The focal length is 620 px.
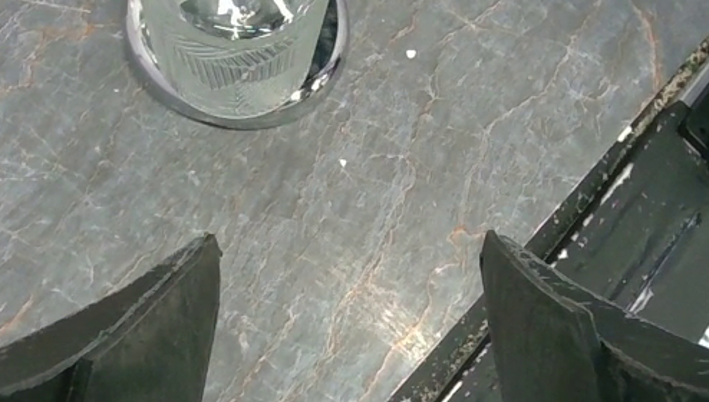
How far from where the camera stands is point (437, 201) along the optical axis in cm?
41.5

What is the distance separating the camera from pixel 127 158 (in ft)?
1.233

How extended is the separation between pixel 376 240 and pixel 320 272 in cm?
4.2

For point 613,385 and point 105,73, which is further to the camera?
point 105,73

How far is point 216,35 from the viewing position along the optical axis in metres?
0.200

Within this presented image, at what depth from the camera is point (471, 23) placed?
45.8 centimetres

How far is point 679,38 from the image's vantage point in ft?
1.643

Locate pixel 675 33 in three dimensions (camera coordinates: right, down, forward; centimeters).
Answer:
(26.4, -13.8, 50.1)

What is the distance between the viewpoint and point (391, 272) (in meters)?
0.395

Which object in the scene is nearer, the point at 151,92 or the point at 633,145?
the point at 151,92

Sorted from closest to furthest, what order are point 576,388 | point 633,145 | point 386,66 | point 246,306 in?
1. point 576,388
2. point 246,306
3. point 386,66
4. point 633,145

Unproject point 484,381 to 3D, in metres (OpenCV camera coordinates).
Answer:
(0.081, 0.112, 0.390)

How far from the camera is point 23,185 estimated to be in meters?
0.359

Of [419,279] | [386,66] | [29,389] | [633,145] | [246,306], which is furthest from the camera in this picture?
[633,145]

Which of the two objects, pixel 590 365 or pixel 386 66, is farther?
pixel 386 66

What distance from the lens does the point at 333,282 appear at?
0.386m

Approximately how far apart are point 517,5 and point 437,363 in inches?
10.84

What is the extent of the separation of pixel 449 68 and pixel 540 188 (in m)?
0.107

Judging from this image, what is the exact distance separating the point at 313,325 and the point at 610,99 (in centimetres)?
28.3

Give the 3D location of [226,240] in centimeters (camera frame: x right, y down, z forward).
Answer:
(-7.7, 2.3, 37.7)

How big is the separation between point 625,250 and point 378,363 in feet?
0.641

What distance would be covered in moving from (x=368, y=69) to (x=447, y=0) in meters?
0.089

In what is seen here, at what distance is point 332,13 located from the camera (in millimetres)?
417
